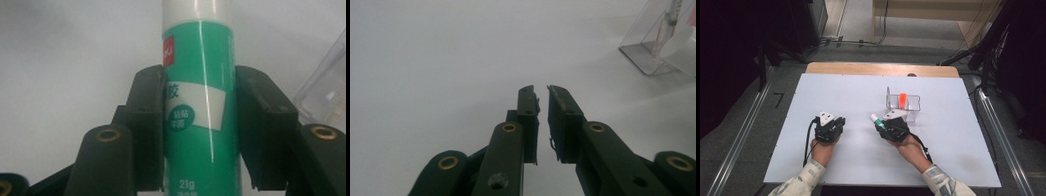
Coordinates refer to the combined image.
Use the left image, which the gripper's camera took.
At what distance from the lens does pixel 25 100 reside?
172mm

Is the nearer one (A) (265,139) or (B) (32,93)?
(A) (265,139)

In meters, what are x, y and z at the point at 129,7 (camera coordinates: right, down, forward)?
(-0.030, -0.064, 0.200)

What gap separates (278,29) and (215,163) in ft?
0.466

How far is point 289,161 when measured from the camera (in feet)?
0.237

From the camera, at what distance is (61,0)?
0.206m

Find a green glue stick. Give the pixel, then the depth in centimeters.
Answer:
(199,105), 7.4 centimeters

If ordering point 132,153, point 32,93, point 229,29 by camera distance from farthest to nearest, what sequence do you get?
point 32,93
point 229,29
point 132,153

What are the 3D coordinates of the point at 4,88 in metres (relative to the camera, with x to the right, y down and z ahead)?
(-0.103, -0.006, 0.176)

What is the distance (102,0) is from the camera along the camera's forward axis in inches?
8.03

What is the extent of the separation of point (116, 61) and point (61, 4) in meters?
0.066

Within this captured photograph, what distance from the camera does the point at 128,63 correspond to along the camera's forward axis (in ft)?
0.589

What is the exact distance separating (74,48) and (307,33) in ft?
0.499

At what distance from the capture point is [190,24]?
0.265 ft

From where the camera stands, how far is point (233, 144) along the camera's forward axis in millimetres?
76

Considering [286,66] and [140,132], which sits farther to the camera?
[286,66]

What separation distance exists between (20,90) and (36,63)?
0.020 meters

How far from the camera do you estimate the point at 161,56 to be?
18.1 centimetres
